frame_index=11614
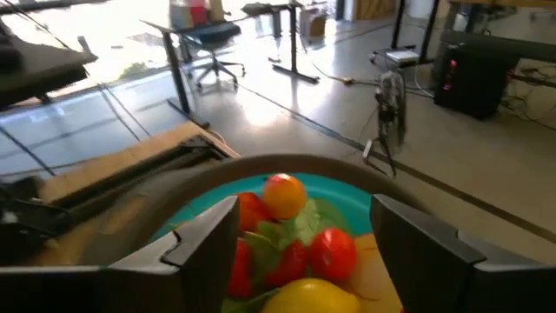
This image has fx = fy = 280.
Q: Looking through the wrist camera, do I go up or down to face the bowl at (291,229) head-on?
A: down
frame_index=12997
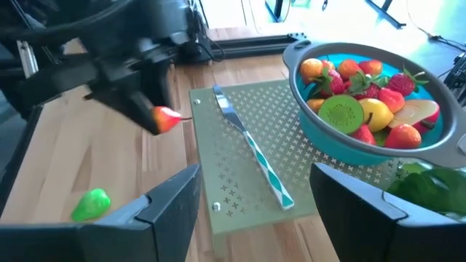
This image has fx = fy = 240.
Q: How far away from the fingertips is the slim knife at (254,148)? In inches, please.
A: 7.9 inches
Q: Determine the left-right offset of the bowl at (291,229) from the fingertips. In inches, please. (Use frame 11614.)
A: left 0.2 inches
